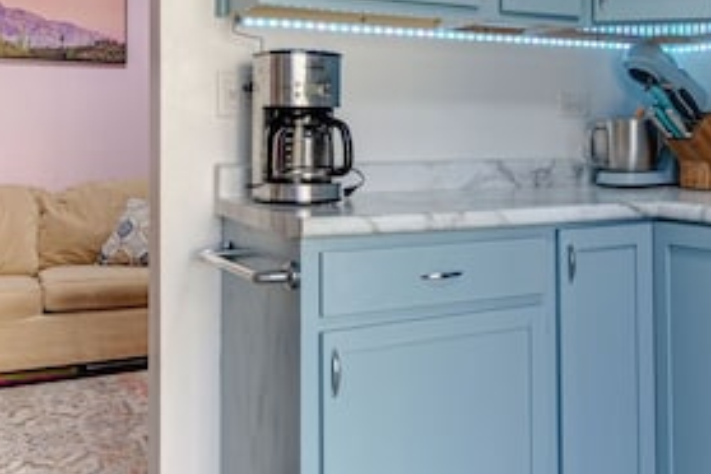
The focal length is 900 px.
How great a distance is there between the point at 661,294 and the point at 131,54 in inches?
158

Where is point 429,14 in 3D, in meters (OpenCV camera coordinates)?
(0.19, -0.58, 2.27)

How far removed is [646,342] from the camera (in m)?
2.19

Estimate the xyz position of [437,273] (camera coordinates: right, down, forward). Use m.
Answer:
(0.18, 0.08, 1.95)

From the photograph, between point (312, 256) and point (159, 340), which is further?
point (159, 340)

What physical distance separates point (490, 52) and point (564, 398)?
3.65 ft

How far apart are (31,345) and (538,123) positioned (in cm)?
277

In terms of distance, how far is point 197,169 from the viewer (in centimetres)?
237

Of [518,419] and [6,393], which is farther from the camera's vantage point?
[6,393]

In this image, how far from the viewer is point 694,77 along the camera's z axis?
2.84 metres

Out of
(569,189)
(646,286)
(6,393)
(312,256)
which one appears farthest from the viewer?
(6,393)

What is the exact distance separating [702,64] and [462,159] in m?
0.91

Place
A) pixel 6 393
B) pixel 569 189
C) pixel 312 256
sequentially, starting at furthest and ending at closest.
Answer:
pixel 6 393 → pixel 569 189 → pixel 312 256

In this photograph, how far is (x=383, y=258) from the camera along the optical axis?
1898 millimetres

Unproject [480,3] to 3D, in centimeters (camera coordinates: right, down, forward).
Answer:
(33, -62, 231)

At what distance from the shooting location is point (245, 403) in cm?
224

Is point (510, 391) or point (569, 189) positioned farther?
point (569, 189)

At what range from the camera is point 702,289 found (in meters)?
2.05

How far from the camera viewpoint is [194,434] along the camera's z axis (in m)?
2.44

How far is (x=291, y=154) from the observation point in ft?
7.26

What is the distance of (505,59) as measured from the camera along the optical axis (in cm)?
271

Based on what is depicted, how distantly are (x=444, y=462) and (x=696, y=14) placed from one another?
1336 millimetres

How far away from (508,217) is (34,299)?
10.2 feet
